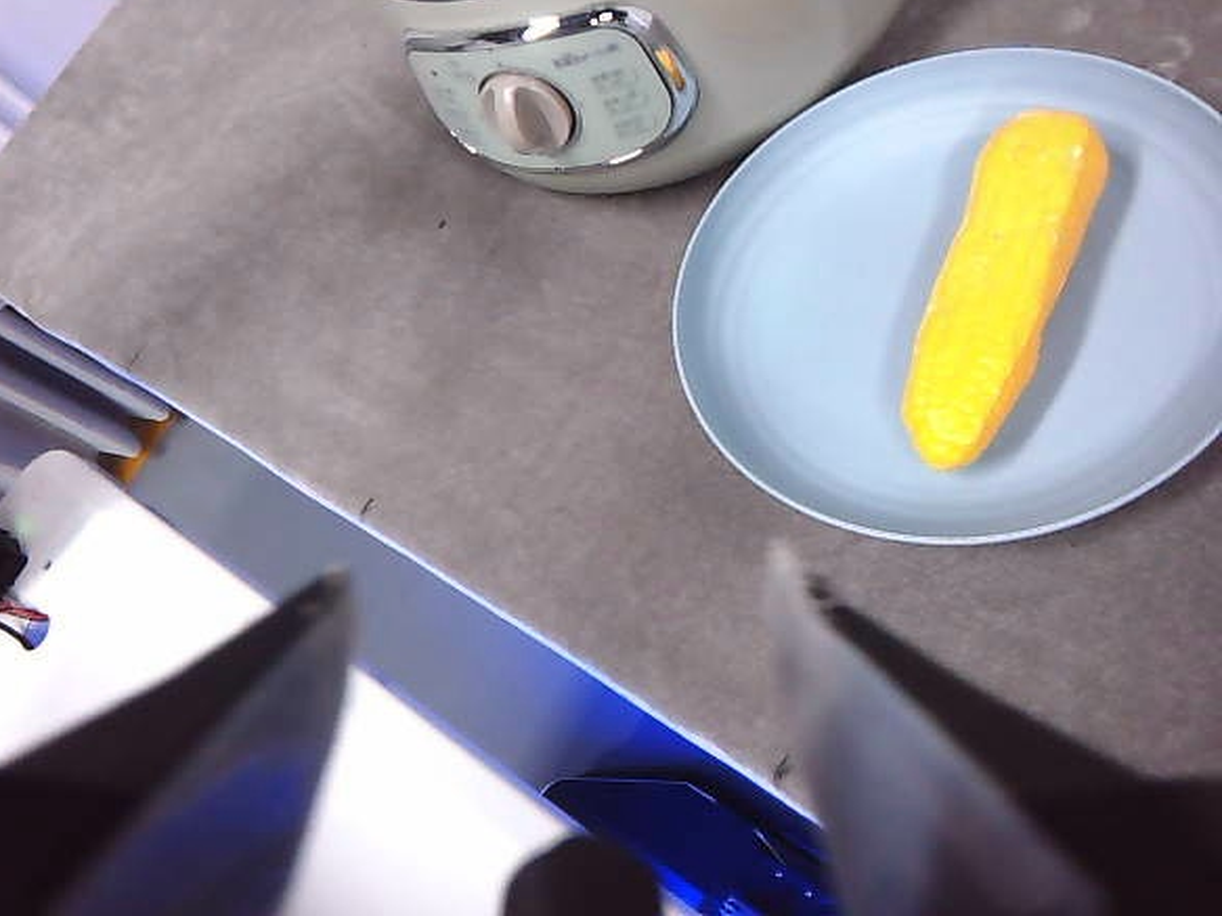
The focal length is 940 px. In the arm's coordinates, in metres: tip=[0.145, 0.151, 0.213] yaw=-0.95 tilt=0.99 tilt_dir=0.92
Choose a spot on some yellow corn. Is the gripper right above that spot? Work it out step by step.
Yellow corn: at (1042, 166)
Where the gripper would land: (829, 814)
Gap right in the image ≈ 0.104 m
Gap up in the image ≈ 0.187 m
Image right, in the arm's axes = (cos(yaw), sin(yaw)) = (cos(-0.95), sin(-0.95)) = (0.582, -0.813)
Image up, in the arm's axes = (-sin(yaw), cos(yaw)) = (0.813, 0.582)
Move = gap right * image right + gap up * image up = 0.104 * (0.582, -0.813) + 0.187 * (0.813, 0.582) = (0.213, 0.024) m
Target = tip + move = (0.145, 0.151) + (0.213, 0.024) = (0.358, 0.175) m
Distance to move = sqrt(0.213^2 + 0.024^2) = 0.214 m
Lined up (within 0.02 m)? 0.214 >= 0.02, so no
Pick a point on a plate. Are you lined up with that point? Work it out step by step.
Plate: at (818, 246)
Where the gripper would land: (829, 814)
Gap right in the image ≈ 0.027 m
Gap up in the image ≈ 0.208 m
Image right, in the arm's axes = (cos(yaw), sin(yaw)) = (cos(-0.95), sin(-0.95)) = (0.582, -0.813)
Image up, in the arm's axes = (-sin(yaw), cos(yaw)) = (0.813, 0.582)
Move = gap right * image right + gap up * image up = 0.027 * (0.582, -0.813) + 0.208 * (0.813, 0.582) = (0.185, 0.099) m
Target = tip + move = (0.145, 0.151) + (0.185, 0.099) = (0.330, 0.250) m
Distance to move = sqrt(0.185^2 + 0.099^2) = 0.210 m
Lined up (within 0.02 m)? 0.210 >= 0.02, so no
